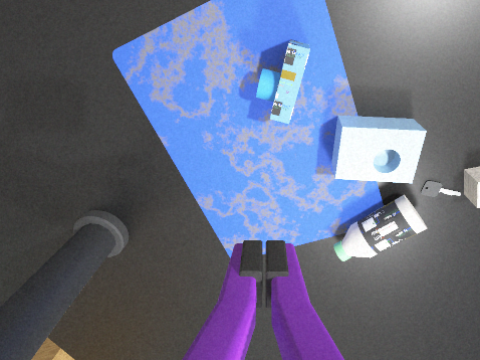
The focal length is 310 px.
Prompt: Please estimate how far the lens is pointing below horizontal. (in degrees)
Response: Roughly 60°.

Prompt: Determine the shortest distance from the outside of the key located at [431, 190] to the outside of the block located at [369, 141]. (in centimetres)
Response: Roughly 4.5 centimetres.

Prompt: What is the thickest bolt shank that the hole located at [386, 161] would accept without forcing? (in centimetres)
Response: Roughly 3.3 centimetres.

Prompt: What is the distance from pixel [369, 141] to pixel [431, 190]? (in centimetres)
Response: Roughly 15.3 centimetres.

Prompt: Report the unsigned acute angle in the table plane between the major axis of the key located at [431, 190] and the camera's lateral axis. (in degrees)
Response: Roughly 8°.

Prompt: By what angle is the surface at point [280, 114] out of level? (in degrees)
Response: Roughly 0°.

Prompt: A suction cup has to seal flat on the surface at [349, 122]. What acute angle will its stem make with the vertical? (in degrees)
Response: Roughly 90°.

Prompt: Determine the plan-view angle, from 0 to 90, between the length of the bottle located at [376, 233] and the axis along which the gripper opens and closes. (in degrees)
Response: Roughly 41°.

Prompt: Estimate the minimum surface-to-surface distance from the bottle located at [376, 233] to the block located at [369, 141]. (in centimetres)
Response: Roughly 3.5 centimetres.

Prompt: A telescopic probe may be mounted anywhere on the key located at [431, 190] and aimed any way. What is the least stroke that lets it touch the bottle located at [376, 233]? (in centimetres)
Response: Roughly 2.0 centimetres.

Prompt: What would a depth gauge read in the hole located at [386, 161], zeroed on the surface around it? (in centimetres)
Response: Roughly 2.3 centimetres.

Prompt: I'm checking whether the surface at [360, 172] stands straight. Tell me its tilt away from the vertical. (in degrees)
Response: Roughly 90°.

